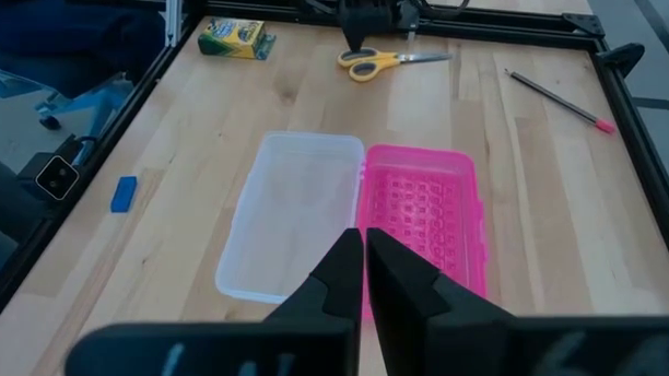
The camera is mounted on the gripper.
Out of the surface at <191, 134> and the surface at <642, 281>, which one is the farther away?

surface at <191, 134>

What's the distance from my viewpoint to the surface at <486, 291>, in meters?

0.381

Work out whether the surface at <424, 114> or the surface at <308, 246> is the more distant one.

surface at <424, 114>

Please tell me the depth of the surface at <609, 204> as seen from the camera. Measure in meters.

0.441

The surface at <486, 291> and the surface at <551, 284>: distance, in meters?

0.073

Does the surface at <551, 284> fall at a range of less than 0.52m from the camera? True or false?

true

